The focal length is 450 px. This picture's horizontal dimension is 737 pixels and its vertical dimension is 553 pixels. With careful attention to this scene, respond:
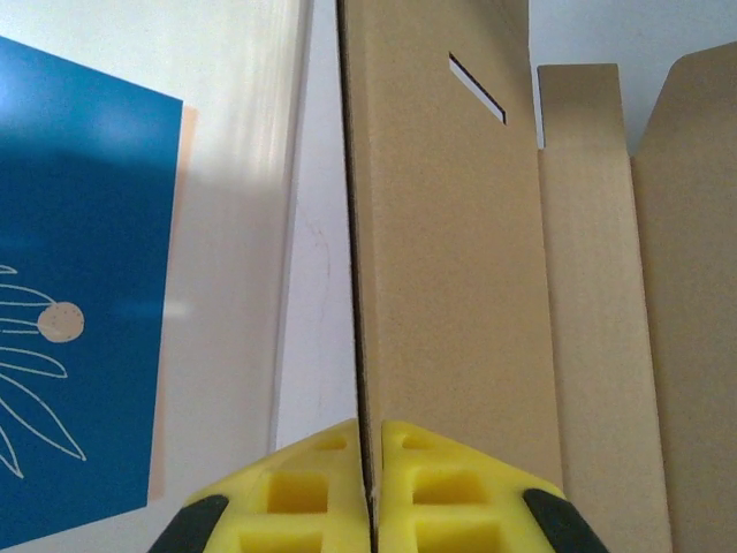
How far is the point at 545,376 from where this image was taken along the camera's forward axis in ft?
0.724

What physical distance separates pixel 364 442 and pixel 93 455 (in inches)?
17.62

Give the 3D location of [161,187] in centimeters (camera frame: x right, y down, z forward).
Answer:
(-20.8, -8.9, 45.2)

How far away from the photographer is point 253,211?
0.529 meters

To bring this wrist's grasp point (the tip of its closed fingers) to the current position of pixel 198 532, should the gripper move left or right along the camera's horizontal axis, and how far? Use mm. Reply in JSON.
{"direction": "left", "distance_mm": 23}

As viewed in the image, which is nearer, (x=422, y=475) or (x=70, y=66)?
(x=422, y=475)

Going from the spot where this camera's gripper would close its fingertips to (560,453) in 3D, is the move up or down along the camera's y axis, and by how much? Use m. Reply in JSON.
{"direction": "down", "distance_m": 0.054}

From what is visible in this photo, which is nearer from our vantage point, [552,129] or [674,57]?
[552,129]

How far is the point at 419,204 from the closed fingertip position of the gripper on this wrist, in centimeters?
7.3

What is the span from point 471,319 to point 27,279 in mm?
388

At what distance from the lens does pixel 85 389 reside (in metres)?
0.411

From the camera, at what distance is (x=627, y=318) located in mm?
236

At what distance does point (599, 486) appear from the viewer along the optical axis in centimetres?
22.1

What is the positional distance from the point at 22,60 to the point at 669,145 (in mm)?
473

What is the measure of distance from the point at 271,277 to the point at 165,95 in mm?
225

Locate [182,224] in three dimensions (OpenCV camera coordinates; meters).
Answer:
(-0.194, -0.054, 0.469)

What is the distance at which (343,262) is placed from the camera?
0.469 meters

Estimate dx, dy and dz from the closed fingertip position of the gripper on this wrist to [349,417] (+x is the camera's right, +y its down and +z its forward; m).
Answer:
(-0.022, 0.109, 0.367)

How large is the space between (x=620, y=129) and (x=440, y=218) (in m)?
0.165

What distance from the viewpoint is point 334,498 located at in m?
0.065

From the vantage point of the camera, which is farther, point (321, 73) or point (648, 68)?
point (321, 73)

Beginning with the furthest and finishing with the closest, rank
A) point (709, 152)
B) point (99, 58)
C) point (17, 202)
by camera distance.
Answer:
point (99, 58)
point (17, 202)
point (709, 152)

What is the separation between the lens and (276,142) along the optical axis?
546mm

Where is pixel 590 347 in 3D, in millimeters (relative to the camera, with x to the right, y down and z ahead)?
(115, 37, 234)

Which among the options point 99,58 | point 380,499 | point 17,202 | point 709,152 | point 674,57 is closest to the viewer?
point 380,499

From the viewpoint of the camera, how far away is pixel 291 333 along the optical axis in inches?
20.37

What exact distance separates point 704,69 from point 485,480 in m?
0.256
